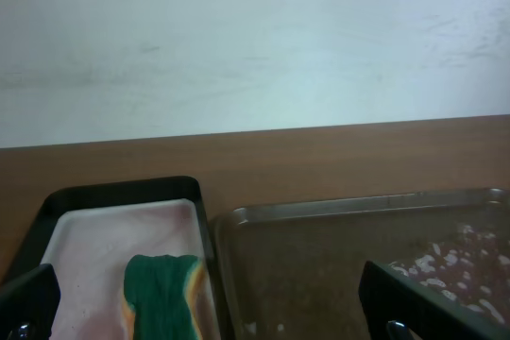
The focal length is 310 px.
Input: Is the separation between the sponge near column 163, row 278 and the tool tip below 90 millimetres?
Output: no
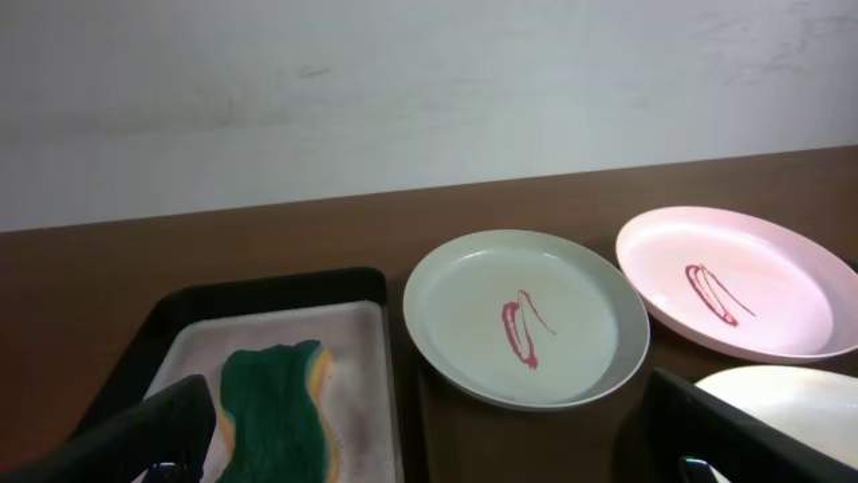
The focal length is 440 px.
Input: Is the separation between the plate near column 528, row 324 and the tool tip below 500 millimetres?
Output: yes
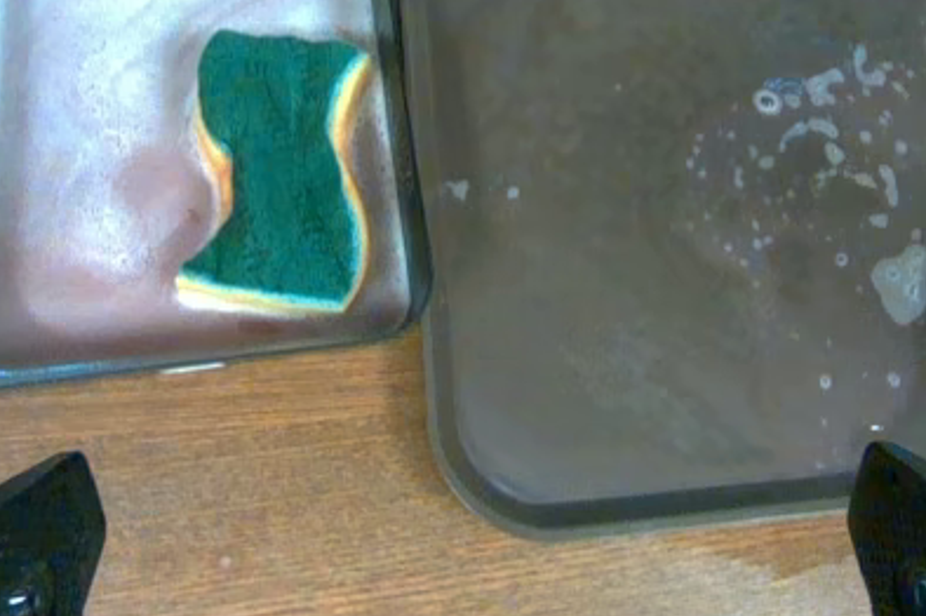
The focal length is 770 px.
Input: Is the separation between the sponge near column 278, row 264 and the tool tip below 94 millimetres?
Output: no
